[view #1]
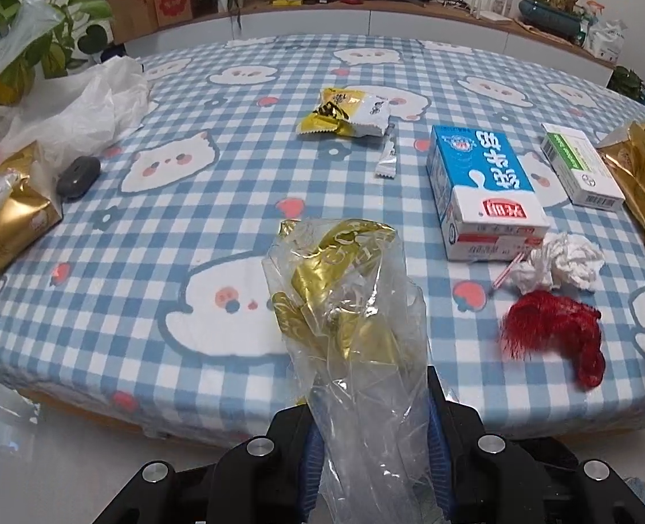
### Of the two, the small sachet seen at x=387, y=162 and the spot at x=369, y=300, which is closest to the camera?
The spot at x=369, y=300

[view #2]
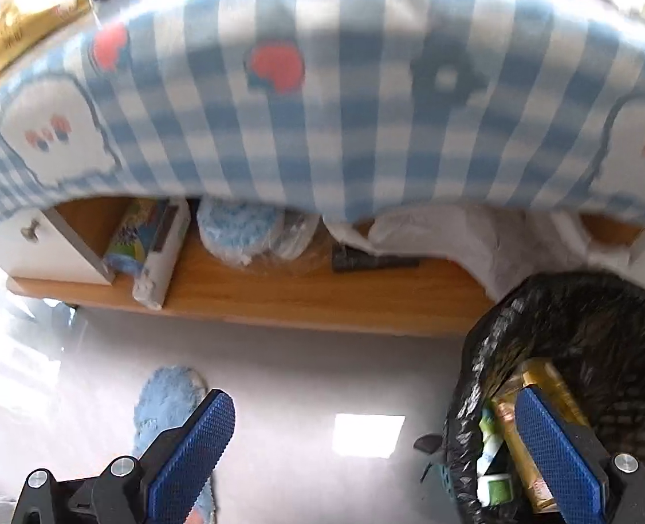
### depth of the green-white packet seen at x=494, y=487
About 32.1 centimetres

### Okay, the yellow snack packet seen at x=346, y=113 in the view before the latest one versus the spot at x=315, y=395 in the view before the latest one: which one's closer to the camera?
The spot at x=315, y=395 in the view before the latest one

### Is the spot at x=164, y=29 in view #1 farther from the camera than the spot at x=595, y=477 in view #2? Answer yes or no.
Yes

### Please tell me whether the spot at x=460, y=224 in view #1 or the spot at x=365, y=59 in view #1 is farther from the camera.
The spot at x=365, y=59 in view #1

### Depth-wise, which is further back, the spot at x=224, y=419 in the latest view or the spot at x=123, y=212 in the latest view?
The spot at x=123, y=212 in the latest view

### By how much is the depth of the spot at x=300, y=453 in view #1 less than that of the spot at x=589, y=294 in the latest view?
16.2 centimetres

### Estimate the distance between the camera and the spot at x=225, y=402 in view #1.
About 18.1 centimetres

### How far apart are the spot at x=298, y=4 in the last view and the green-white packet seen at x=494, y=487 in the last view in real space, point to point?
About 47.1 centimetres

